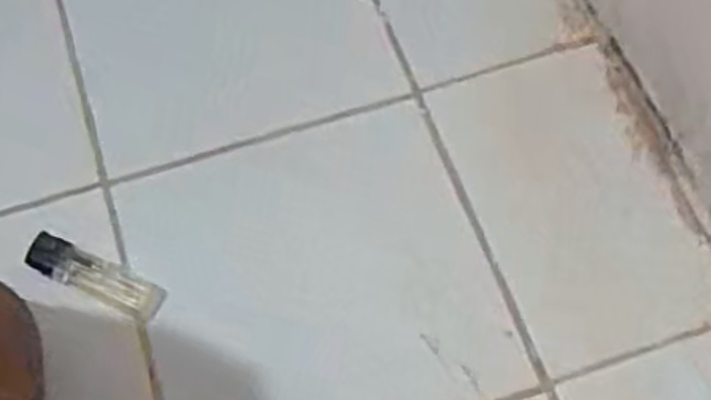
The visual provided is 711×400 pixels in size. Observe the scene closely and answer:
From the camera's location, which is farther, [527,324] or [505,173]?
[505,173]

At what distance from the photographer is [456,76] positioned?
1.887ft

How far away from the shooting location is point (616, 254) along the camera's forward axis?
0.514 meters

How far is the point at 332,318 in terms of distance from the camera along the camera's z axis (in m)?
0.507

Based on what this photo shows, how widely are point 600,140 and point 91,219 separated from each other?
0.314m

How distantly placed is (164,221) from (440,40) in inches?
8.52

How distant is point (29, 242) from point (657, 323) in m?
0.363

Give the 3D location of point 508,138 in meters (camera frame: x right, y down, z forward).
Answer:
(0.097, -0.039, 0.558)

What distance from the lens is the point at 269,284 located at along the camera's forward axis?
1.692 feet

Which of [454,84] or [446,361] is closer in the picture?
[446,361]

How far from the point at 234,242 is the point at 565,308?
0.643 ft

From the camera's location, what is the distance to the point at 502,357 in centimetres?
48.5

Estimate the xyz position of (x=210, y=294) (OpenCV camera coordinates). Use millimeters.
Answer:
(-84, 54, 512)

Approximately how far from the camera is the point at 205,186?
54.2 cm

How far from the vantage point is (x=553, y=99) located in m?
0.566

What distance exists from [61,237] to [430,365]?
226mm

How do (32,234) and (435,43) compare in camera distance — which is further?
(435,43)

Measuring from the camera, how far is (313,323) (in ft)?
1.659

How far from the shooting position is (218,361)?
1.625 ft

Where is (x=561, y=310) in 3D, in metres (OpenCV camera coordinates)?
(0.116, 0.062, 0.498)

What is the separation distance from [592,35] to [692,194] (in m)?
0.123
